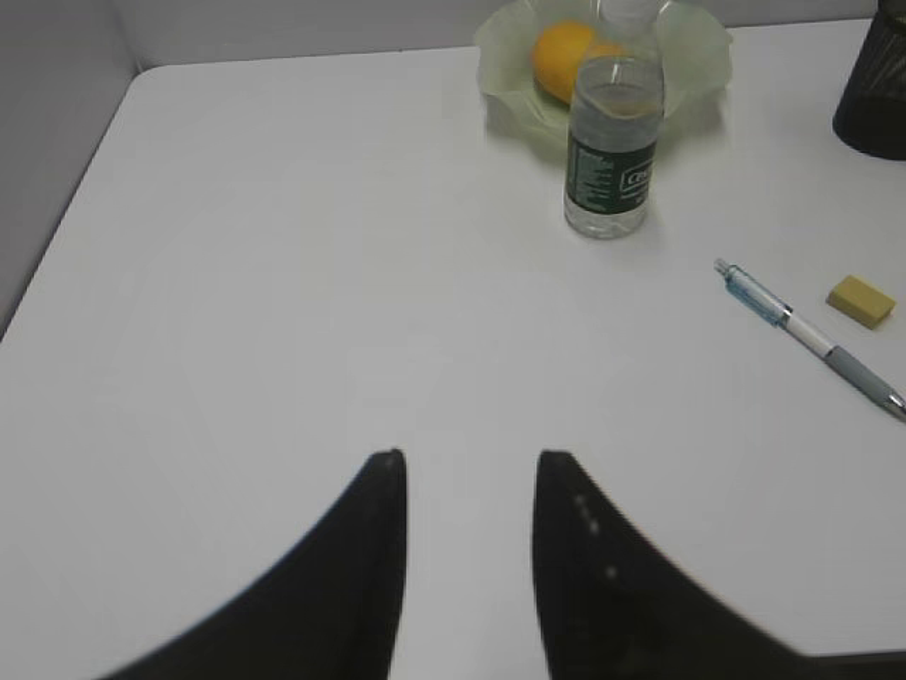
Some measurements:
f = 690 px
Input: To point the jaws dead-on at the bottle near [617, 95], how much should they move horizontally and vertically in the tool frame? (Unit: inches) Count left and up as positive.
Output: [-3.8, 1.8]
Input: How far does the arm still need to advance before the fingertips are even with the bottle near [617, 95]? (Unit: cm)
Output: 34.3
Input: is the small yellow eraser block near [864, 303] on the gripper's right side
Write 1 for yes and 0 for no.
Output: 1
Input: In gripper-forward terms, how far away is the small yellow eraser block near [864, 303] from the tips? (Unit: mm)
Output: 311
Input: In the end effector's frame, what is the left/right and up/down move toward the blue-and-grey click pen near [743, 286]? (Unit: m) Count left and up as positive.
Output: [-0.185, -0.073]
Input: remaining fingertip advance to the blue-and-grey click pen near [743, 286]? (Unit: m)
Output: 0.332
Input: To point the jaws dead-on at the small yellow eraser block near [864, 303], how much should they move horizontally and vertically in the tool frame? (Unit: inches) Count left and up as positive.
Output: [-9.9, -3.0]
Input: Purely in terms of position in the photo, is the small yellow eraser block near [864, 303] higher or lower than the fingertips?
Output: higher
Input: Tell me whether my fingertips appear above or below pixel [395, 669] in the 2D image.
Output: above
